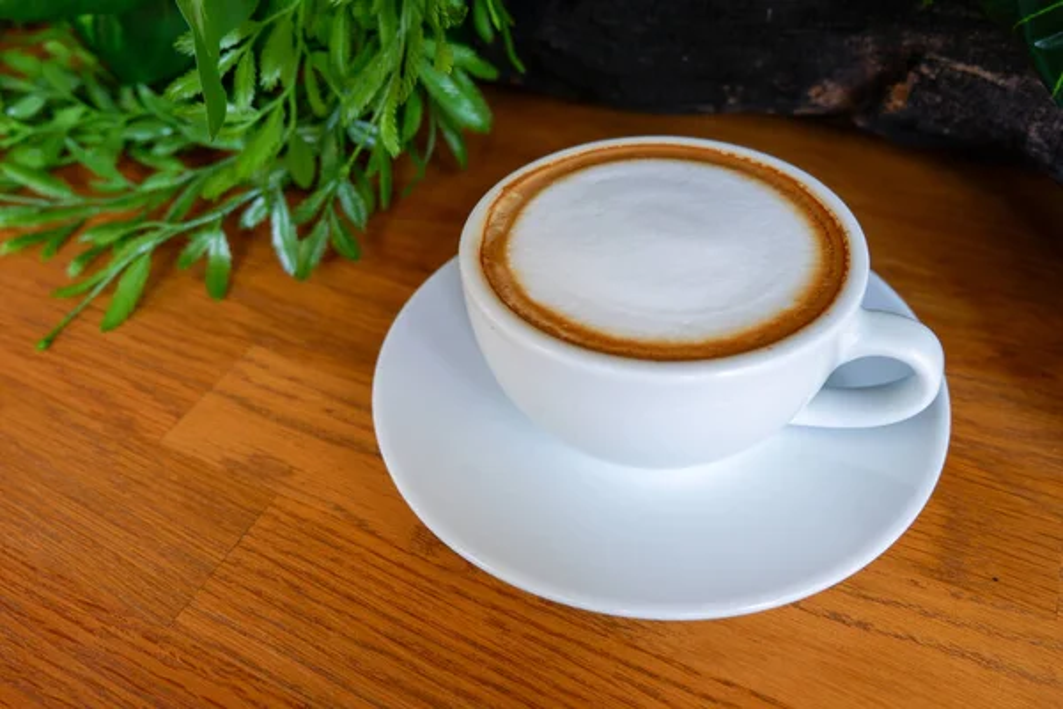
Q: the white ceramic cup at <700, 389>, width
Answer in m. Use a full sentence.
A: To grasp the white ceramic cup at <700, 389>, the gripper must open about 0.081 metres.
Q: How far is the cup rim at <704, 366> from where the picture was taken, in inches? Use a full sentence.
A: The cup rim at <704, 366> has a depth from the camera of 13.1 inches.
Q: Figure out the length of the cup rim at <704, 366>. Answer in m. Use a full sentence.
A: The estimate for the length of the cup rim at <704, 366> is 0.101 metres.
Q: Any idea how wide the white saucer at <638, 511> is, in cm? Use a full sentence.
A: The span of the white saucer at <638, 511> from edge to edge is 13.8 centimetres.
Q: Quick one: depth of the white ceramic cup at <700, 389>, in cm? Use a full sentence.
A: From where the picture was taken, the white ceramic cup at <700, 389> is about 33.3 centimetres away.
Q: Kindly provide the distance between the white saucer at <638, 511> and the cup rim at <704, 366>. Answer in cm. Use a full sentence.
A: The direct distance between the white saucer at <638, 511> and the cup rim at <704, 366> works out to 4.8 centimetres.
